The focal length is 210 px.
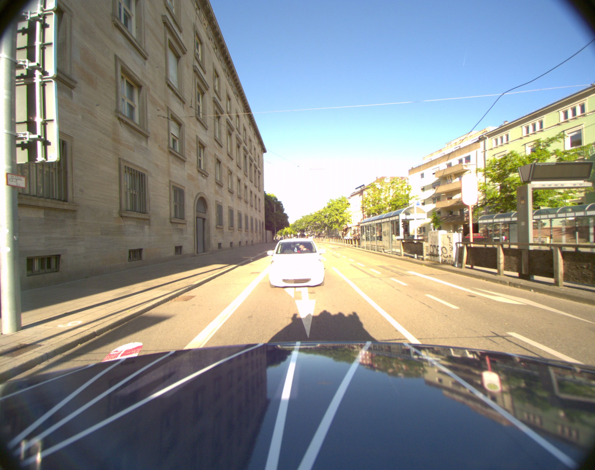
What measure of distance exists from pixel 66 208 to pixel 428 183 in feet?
160

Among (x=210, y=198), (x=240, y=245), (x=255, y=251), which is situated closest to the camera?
(x=210, y=198)

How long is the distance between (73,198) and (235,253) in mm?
13110

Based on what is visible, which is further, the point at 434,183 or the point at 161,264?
the point at 434,183

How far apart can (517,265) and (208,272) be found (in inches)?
432

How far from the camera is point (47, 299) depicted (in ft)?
17.8

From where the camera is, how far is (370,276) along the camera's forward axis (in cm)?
810

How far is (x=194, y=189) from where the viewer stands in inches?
587

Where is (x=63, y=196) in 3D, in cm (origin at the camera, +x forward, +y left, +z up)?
(661, 745, 129)

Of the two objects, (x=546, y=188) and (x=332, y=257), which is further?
(x=332, y=257)

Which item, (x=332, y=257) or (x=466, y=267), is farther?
(x=332, y=257)

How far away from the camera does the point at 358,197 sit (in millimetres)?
68502

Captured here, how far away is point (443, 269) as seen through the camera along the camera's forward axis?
8.46 metres

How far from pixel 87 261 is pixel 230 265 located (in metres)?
5.78

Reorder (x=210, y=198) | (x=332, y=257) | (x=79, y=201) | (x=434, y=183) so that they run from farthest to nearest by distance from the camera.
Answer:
(x=434, y=183) > (x=210, y=198) > (x=332, y=257) > (x=79, y=201)

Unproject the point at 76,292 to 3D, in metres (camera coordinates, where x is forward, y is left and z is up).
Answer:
(6.07, 6.46, -1.60)

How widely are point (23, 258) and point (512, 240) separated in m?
27.7

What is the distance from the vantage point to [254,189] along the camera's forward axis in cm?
3480

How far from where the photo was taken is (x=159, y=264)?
10998 mm

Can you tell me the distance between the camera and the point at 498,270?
6.41 metres

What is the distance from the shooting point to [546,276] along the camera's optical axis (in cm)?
526

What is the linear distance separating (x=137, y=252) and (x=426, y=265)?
13.4m

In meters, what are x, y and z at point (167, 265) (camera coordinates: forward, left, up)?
(11.18, 7.04, -1.53)
